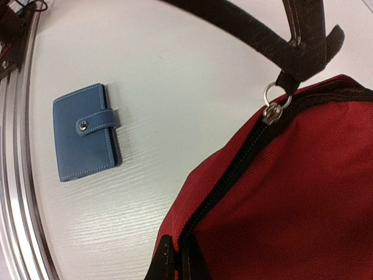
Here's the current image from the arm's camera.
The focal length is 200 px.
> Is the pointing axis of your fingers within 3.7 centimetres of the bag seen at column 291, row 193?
no
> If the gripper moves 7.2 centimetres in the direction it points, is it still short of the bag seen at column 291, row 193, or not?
no
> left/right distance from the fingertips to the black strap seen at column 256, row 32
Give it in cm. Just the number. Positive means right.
+2.3
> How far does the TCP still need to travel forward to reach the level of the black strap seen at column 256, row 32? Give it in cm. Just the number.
0.7
